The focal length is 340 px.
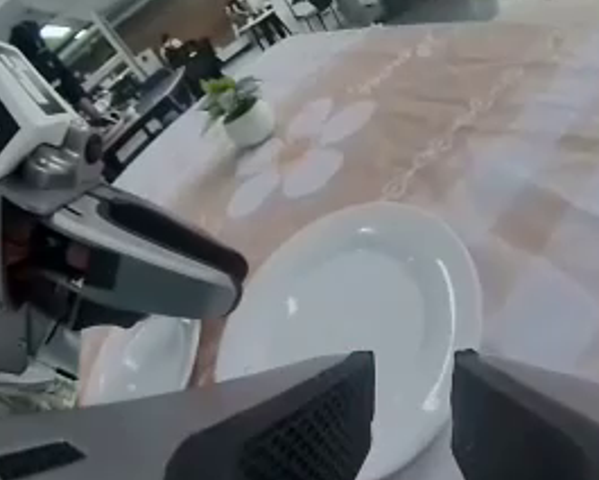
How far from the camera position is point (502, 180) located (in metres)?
0.167

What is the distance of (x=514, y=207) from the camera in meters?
0.152

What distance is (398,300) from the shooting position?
0.545ft

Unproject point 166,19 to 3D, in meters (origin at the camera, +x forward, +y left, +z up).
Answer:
(5.001, 2.400, 3.402)

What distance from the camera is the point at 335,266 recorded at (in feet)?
0.682

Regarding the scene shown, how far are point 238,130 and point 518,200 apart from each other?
327mm

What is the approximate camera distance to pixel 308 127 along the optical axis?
36.4 cm

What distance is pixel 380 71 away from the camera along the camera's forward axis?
35.7cm

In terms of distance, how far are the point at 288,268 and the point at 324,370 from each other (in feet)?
0.408

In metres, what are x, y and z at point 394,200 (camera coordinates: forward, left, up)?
(0.213, -0.060, 0.025)

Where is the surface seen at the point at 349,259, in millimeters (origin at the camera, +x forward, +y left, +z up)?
(203, -29, -12)

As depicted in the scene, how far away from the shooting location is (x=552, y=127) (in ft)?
0.530

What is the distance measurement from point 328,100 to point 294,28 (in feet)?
19.393

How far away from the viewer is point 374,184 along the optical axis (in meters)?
0.236

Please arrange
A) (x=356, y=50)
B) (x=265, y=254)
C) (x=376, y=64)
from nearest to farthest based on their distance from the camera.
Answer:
(x=265, y=254), (x=376, y=64), (x=356, y=50)

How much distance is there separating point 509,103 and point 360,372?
215 mm

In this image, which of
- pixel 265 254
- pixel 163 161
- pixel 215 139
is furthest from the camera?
pixel 163 161

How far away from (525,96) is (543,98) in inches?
0.60

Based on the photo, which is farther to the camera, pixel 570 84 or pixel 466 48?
pixel 466 48

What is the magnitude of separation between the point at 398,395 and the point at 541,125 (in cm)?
18.1

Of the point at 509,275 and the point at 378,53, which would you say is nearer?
the point at 509,275

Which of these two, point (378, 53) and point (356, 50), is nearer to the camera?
point (378, 53)

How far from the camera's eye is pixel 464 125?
0.214 m
